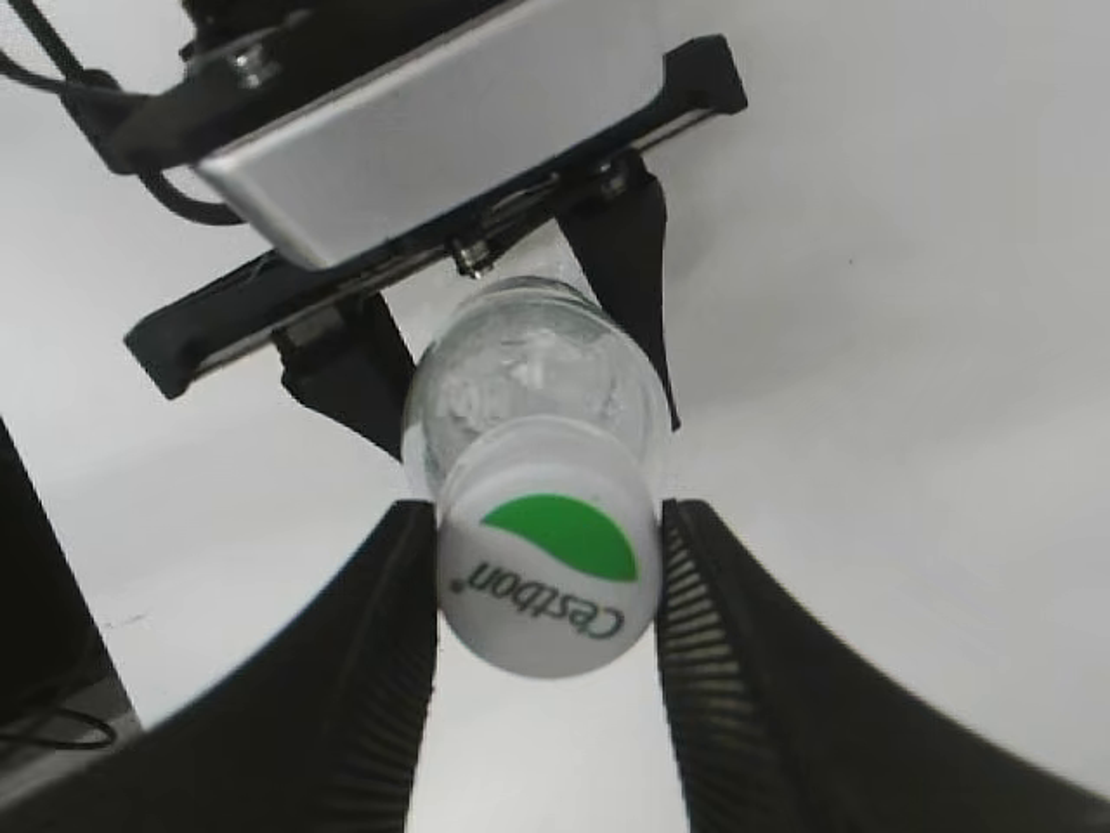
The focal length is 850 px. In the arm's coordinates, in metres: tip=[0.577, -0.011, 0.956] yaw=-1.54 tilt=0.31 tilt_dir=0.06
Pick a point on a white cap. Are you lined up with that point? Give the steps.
White cap: at (545, 582)
Going straight down, the gripper lands at: (551, 564)
Offset right in the image ≈ -0.001 m
Offset up in the image ≈ -0.001 m
Image right, in the arm's axes = (cos(yaw), sin(yaw)) = (cos(-1.54), sin(-1.54)) = (0.031, -1.000)
Image up, in the arm's axes = (-sin(yaw), cos(yaw)) = (1.000, 0.031)
Move = offset right × image right + offset up × image up = -0.001 × (0.031, -1.000) + (-0.001) × (1.000, 0.031) = (-0.001, 0.001) m
Target = tip + move = (0.577, -0.011) + (-0.001, 0.001) = (0.576, -0.010) m
Distance to move = √((-0.001)² + 0.001²) = 0.001 m
Lined up (within 0.02 m)? 0.001 < 0.02, so yes
